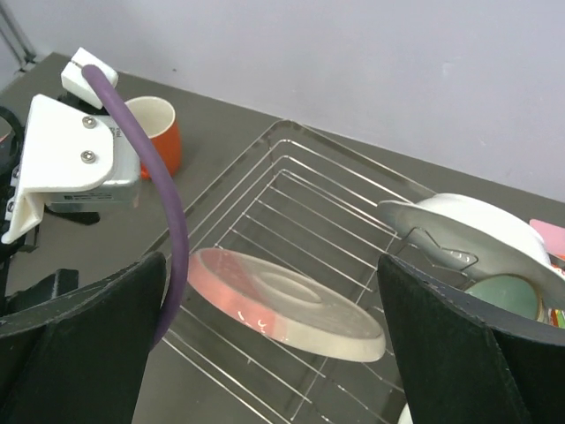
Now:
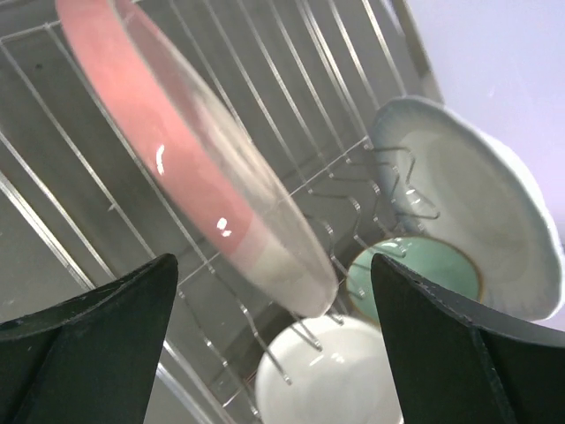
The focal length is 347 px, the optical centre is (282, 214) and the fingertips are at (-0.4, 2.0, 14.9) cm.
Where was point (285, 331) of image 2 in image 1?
[403, 410]
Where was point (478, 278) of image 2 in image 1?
[536, 294]
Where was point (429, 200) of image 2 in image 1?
[462, 250]
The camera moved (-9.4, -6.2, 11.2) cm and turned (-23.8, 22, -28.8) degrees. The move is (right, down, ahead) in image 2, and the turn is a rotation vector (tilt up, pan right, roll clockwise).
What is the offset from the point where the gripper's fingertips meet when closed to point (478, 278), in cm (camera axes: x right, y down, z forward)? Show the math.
Match in image 1: (536, 294)
Lens distortion: small
Corrected for the turn = (536, 294) rotated by (23.8, -22, 28.8) degrees = (344, 212)
Shift in x = 344 - 478 = -134 px
Pixels from centre = 344 - 282 = 62 px
Depth = (focal length · move right - pixels from centre · move ahead) / shift = (347 · (-9.4) - 62 · 11.2) / (-134) = (-3261.8 - 694.4) / (-134) = -3956.2 / (-134) = 29.5 cm
Right of the camera ≈ 16.9 cm
Down from the camera ≈ 5.5 cm
From the fingertips = (right, down, depth) - fingertips = (16.9, 5.5, 29.5) - (-0.4, 2.0, 14.9) = (17.3, 3.5, 14.6) cm
If I closed now, would that point be between the fingertips? no
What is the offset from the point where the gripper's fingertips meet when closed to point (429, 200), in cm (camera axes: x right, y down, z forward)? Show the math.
Match in image 1: (462, 250)
Lens distortion: small
Corrected for the turn = (462, 250) rotated by (23.8, -22, 28.8) degrees = (318, 155)
Shift in x = 318 - 429 = -111 px
Pixels from centre = 318 - 282 = 36 px
Depth = (focal length · move right - pixels from centre · move ahead) / shift = (347 · (-9.4) - 36 · 11.2) / (-111) = (-3261.8 - 403.2) / (-111) = -3665 / (-111) = 33.0 cm
Right of the camera = (x - centre x) · depth / focal length = (429 - 282) · 33.0 / 347 = 14.0 cm
Down from the camera = (y - centre y) · depth / focal length = (200 - 214) · 33.0 / 347 = -1.3 cm
From the fingertips = (right, down, depth) - fingertips = (14.0, -1.3, 33.0) - (-0.4, 2.0, 14.9) = (14.4, -3.3, 18.1) cm
If I closed now, would that point be between the fingertips? no
